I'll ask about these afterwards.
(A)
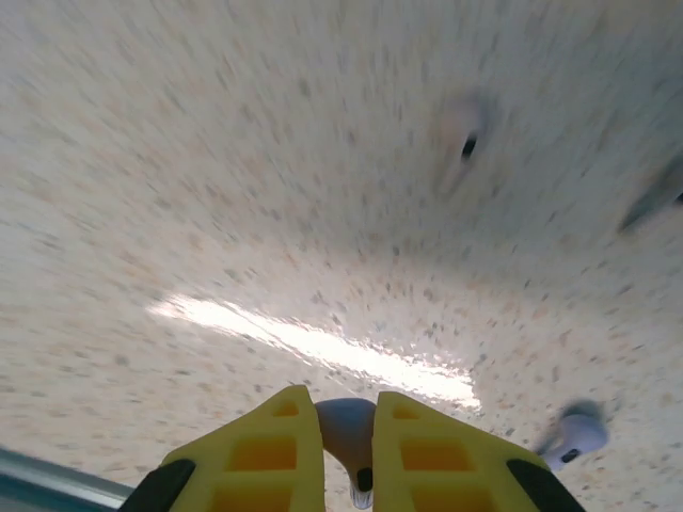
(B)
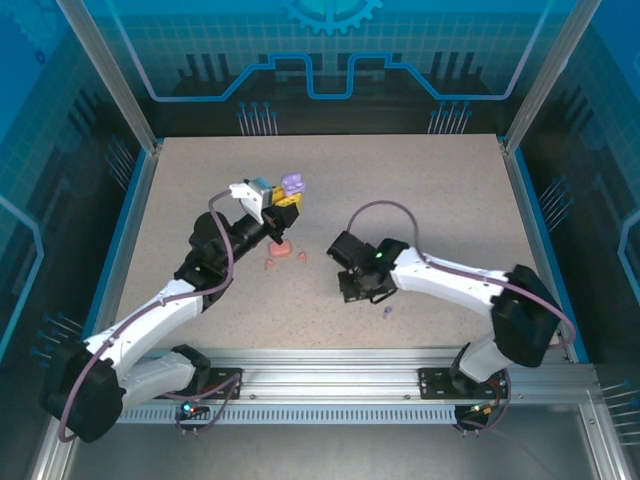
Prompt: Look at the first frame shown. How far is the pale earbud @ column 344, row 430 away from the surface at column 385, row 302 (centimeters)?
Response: 7.5 cm

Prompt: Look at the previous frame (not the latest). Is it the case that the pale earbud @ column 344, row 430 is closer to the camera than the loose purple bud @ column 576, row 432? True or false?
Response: true

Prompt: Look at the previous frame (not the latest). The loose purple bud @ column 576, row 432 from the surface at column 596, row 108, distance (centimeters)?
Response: 11.6 cm

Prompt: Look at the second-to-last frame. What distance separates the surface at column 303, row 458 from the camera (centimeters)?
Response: 6.5 cm

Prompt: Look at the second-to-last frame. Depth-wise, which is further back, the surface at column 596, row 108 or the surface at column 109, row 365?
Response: the surface at column 109, row 365

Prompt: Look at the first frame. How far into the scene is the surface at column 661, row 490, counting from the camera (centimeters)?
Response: 16.1 cm

